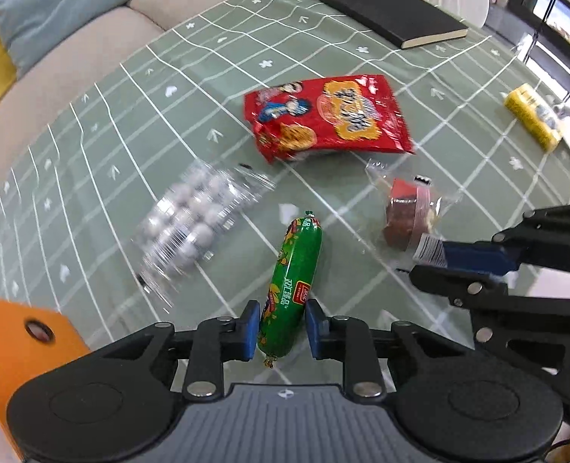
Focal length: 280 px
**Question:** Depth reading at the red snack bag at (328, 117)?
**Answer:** 18.8 centimetres

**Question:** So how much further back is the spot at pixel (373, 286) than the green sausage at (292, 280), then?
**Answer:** 2.4 centimetres

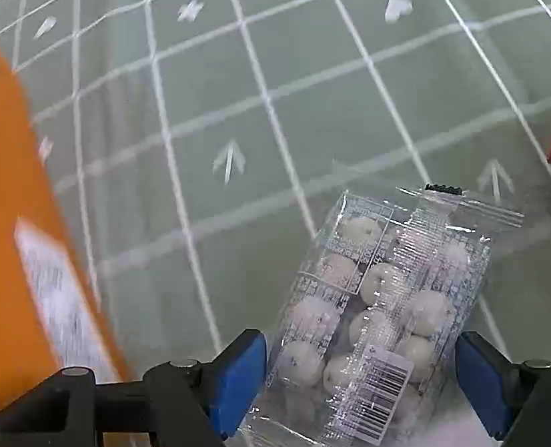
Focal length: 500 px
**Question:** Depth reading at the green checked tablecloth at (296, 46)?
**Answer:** 21.4 centimetres

